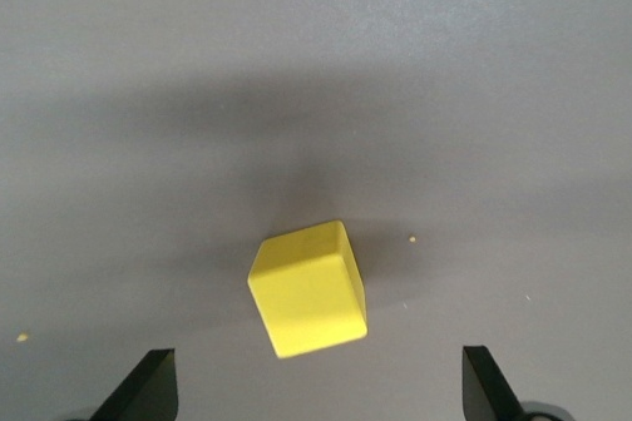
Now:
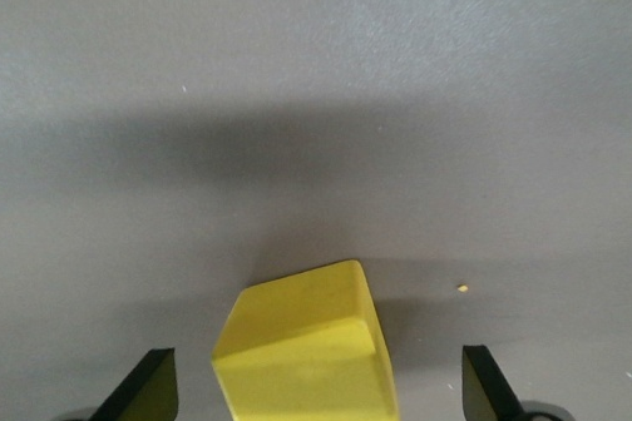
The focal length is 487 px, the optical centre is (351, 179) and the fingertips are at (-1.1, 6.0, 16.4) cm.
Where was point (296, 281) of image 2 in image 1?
[299, 235]
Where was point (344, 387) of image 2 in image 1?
[330, 296]
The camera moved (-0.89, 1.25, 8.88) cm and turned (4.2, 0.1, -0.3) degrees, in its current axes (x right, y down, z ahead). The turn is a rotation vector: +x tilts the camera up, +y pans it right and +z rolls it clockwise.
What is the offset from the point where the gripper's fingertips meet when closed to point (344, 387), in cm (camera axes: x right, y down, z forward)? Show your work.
Same point in image 1: (330, 296)
Lens distortion: small
Without the rotation = (330, 296) rotated by (-4.2, -0.1, 0.3) degrees = (328, 334)
Shift in y = 334 − 387 = -53 px
Pixels from centre = 334 − 179 = 155 px
Depth = (focal length × move down − pixels from centre × move ahead) / shift = (487 × 1.25 − 155 × 8.88) / (-53) = (608.75 − 1376.4) / (-53) = -767.65 / (-53) = 14.5 cm
Right of the camera = (x − centre x) × depth / focal length = (344 − 351) × 14.5 / 487 = -0.2 cm
Down from the camera = (y − centre y) × depth / focal length = (387 − 179) × 14.5 / 487 = 6.2 cm
Offset = (right, down, depth) − fingertips = (-0.2, 6.2, 14.5) − (-1.1, 6.0, 16.4) = (0.9, 0.2, -1.9) cm
If I closed now, would that point be between the fingertips? yes
